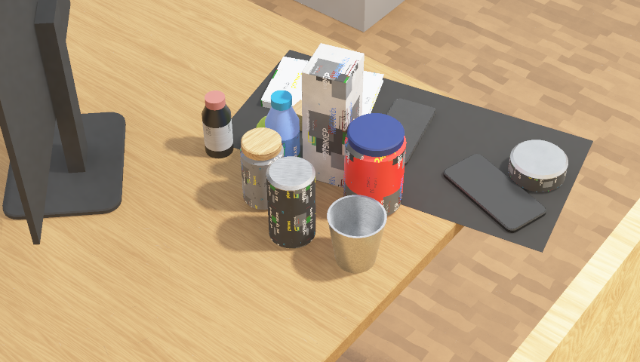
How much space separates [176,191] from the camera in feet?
5.090

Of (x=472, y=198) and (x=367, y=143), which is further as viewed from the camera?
(x=472, y=198)

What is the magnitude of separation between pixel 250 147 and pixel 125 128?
0.288 m

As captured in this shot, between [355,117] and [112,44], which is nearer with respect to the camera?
[355,117]

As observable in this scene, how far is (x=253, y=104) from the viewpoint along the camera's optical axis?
1695mm

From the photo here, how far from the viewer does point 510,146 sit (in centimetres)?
162.2

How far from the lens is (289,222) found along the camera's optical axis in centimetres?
142.8

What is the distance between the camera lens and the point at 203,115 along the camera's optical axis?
1560 millimetres

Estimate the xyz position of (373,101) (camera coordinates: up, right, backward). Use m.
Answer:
(0.128, 0.087, -1.698)

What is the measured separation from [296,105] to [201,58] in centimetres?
23.2

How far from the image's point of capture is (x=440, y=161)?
62.89 inches

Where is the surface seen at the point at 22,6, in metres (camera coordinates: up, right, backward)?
(0.218, -0.372, -1.316)

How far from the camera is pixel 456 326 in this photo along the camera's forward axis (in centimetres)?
228.0

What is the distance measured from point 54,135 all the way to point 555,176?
76.0 cm

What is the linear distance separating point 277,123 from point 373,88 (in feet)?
0.892

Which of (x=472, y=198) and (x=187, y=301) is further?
(x=472, y=198)

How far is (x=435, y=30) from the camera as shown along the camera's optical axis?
3055 millimetres
